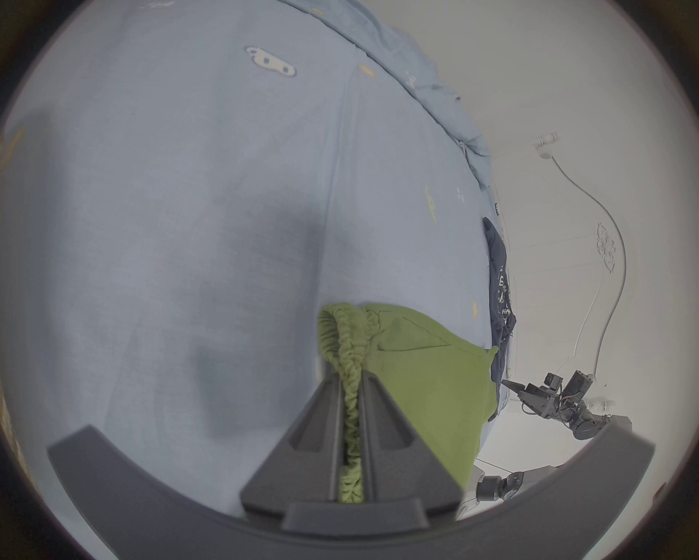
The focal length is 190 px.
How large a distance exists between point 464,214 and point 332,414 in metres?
0.422

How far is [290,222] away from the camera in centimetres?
9.8

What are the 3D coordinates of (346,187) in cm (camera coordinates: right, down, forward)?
(-0.3, -6.8, 13.0)

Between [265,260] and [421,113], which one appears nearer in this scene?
[265,260]

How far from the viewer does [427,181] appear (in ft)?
0.778

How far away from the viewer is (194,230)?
6.7cm

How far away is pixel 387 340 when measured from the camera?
13.2cm

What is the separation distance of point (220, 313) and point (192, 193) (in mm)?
57

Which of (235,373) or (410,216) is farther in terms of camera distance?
(410,216)

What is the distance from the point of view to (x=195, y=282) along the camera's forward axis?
66mm

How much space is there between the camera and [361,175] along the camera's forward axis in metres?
0.143

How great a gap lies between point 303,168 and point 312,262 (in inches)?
2.43

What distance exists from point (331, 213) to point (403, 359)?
12.4 centimetres

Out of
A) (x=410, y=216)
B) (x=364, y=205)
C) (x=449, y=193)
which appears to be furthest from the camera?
(x=449, y=193)

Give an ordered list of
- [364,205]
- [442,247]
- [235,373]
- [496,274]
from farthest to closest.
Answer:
[496,274], [442,247], [364,205], [235,373]

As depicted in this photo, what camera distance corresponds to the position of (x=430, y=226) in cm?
21.6

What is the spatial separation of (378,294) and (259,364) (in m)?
0.091

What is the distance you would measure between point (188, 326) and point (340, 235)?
0.321ft

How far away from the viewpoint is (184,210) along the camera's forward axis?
0.063 m

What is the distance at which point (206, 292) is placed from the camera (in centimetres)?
6.8

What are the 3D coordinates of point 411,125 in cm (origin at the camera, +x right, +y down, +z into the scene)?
(9.8, -25.1, 24.5)

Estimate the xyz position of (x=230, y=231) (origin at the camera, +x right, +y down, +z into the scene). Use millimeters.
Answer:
(-56, -23, 77)

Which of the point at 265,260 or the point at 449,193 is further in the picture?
the point at 449,193
